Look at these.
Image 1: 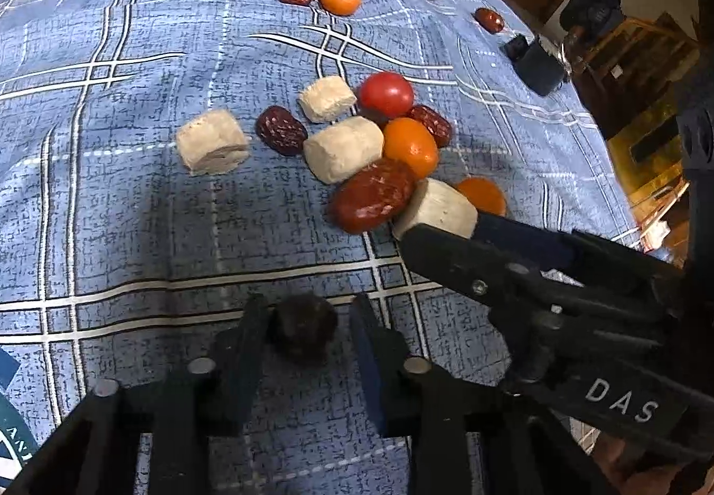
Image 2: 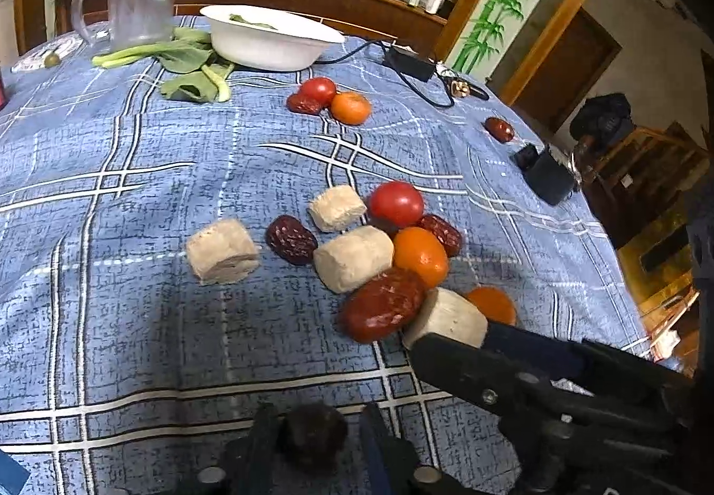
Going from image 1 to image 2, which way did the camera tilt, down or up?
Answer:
up
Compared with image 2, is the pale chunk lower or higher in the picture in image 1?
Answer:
higher
